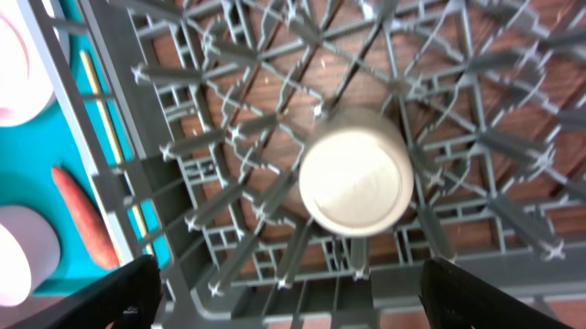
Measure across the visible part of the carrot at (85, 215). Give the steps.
True size ~ 2.4 cm
Edge pixels: (74, 221), (95, 211)
Size in the image = sqrt((95 - 74)**2 + (221 - 211)**2) = 23 px
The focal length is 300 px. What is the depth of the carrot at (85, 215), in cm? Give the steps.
Depth = focal length * true size / size in the image = 300 * 2.4 / 23 = 31.3 cm
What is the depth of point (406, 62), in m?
0.226
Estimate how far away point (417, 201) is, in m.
0.246
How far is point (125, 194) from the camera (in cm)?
22.9
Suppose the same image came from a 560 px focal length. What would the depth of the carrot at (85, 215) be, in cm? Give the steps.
Depth = focal length * true size / size in the image = 560 * 2.4 / 23 = 58.4 cm
